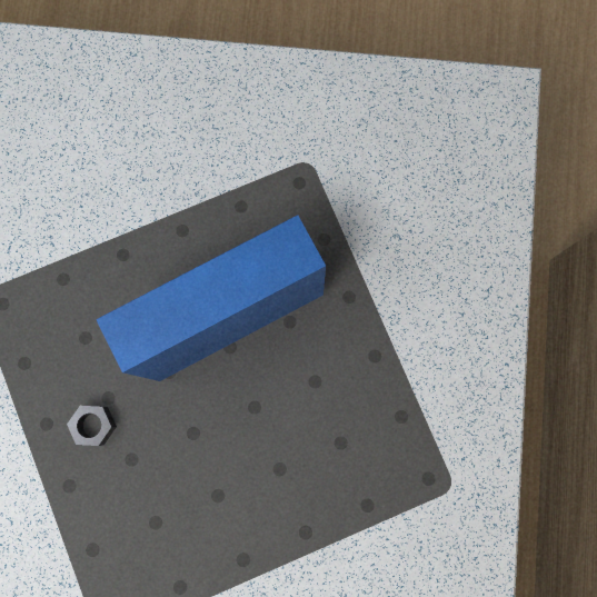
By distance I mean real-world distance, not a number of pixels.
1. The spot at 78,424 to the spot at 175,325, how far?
6.5 inches
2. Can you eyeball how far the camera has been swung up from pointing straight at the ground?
9°
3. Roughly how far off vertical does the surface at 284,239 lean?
90°
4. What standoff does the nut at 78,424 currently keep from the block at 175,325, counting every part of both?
1.9 inches
